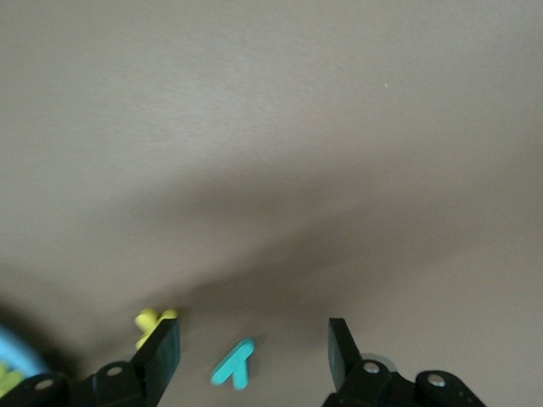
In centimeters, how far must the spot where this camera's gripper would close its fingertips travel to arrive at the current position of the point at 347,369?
6.0

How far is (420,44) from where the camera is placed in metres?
0.204

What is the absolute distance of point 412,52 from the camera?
20.4 cm

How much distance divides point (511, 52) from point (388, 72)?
8.6 cm

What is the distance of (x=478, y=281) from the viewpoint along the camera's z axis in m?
0.236

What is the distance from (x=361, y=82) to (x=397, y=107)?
0.029 m

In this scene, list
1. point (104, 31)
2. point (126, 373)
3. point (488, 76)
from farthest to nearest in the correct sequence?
point (488, 76) > point (104, 31) > point (126, 373)

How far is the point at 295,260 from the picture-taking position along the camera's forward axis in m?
0.215

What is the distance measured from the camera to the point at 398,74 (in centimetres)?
20.5

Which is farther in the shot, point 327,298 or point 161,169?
point 327,298

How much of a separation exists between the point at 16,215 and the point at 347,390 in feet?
0.658

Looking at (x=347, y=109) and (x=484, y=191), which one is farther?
(x=484, y=191)

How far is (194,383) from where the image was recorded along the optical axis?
0.719 feet

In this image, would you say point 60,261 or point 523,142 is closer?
point 60,261

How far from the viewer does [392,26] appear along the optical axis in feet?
0.657

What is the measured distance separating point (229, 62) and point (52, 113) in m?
0.104

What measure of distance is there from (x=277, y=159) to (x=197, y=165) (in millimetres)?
49

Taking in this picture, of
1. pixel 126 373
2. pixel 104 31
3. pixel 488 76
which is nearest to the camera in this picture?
pixel 126 373

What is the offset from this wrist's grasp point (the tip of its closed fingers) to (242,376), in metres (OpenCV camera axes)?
(-0.011, 0.051, 0.053)

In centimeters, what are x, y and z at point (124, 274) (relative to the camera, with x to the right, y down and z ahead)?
(-9.2, 4.1, 20.2)

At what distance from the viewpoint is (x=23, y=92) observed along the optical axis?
0.180 m

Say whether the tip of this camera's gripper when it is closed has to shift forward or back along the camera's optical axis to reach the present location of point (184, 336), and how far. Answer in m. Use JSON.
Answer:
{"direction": "forward", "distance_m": 0.049}

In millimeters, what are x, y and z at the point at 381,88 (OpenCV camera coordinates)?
(67, -74, 205)

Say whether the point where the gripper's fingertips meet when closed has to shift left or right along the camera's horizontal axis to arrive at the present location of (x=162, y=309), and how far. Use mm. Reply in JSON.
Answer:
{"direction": "left", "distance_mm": 61}

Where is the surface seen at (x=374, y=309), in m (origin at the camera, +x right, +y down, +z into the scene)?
(0.070, 0.072, 0.228)

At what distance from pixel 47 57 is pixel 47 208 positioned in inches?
3.31

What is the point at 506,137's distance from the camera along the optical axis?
22.2 cm
